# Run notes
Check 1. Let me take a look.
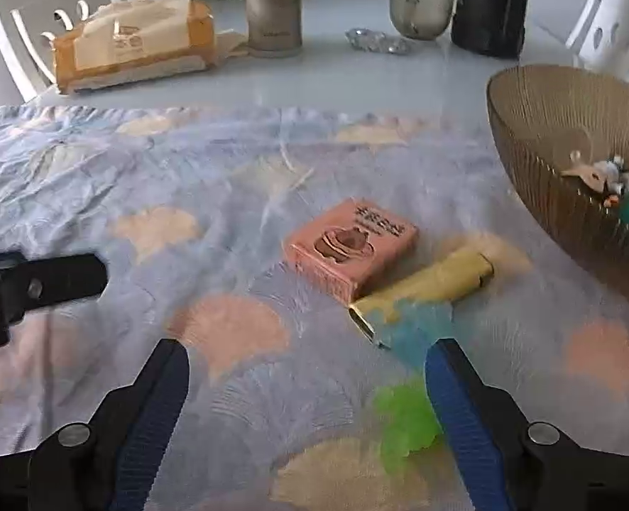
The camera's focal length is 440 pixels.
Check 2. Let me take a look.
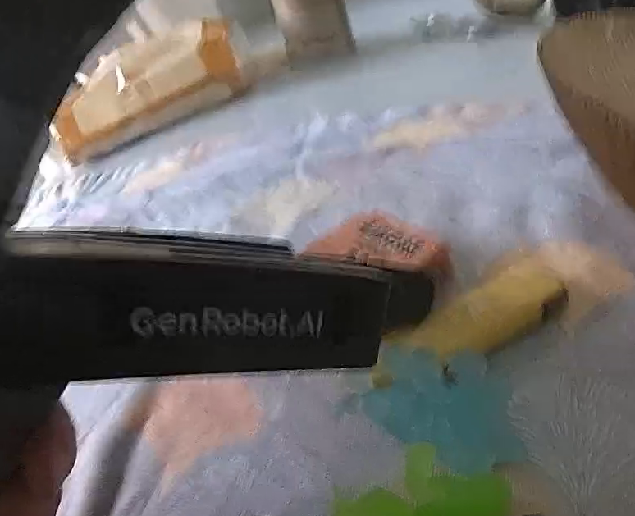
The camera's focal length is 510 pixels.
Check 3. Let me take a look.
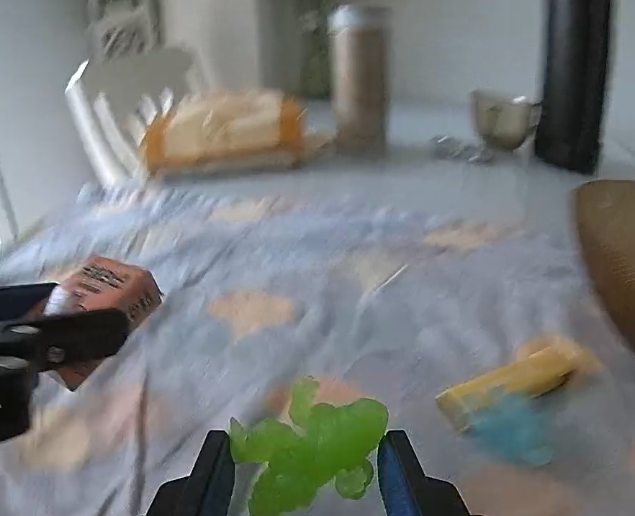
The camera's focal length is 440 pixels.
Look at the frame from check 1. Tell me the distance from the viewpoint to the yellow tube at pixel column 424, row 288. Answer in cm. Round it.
20
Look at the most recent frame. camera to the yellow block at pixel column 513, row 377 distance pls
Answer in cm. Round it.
20
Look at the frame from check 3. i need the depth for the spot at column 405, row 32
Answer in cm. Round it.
92
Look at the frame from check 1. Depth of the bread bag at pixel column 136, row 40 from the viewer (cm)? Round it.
41
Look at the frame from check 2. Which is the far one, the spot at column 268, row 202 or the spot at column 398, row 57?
spot at column 398, row 57
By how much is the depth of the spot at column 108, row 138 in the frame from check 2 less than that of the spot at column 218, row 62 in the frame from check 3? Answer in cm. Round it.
45
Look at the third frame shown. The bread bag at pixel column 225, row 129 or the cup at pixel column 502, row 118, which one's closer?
bread bag
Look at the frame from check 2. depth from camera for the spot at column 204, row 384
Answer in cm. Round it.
18
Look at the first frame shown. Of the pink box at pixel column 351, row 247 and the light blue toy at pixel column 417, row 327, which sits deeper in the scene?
pink box
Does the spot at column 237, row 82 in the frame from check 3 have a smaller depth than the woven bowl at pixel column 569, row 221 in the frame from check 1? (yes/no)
no
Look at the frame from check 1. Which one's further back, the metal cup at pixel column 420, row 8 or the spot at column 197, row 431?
metal cup at pixel column 420, row 8
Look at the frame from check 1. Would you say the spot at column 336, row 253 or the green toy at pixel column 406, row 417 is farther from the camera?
spot at column 336, row 253
